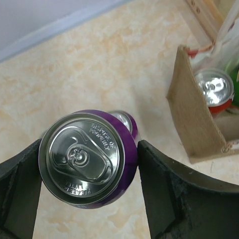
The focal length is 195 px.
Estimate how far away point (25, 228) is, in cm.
10.1
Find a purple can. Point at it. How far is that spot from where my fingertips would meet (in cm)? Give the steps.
Where the fingertips would meet: pixel (92, 144), depth: about 14.9 cm
Purple can: pixel (87, 167), depth: about 11.1 cm
Ahead = object depth - fingertip depth = 11.1 - 14.9 = -3.8 cm
Right of the fingertips: about -0.3 cm
Down from the fingertips: about 0.8 cm
Total distance = sqrt(ahead^2 + right^2 + down^2) = sqrt((-3.8)^2 + (-0.3)^2 + 0.8^2) = 3.9 cm
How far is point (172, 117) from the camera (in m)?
0.37
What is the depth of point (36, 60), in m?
0.52
